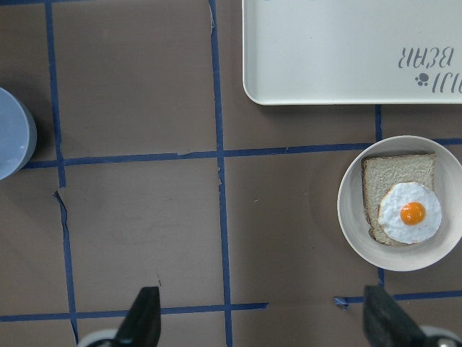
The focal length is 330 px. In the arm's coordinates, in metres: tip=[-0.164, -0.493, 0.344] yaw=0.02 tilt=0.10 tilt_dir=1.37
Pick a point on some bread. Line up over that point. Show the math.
Bread: pixel (384, 171)
Where the gripper would land: (238, 208)
Error right in the image ≈ 0.212 m
Error up in the image ≈ 0.052 m
Image right, in the arm's axes = (cos(yaw), sin(yaw)) = (cos(0.02), sin(0.02)) = (1.000, 0.020)
Image up, in the arm's axes = (-sin(yaw), cos(yaw)) = (-0.020, 1.000)
Move = error right * image right + error up * image up = 0.212 * (1.000, 0.020) + 0.052 * (-0.020, 1.000) = (0.211, 0.056) m
Target = tip + move = (-0.164, -0.493) + (0.211, 0.056) = (0.047, -0.437) m
Distance to move = sqrt(0.211^2 + 0.056^2) = 0.218 m
Lined up before moving (within 0.02 m)? 0.218 >= 0.02, so no
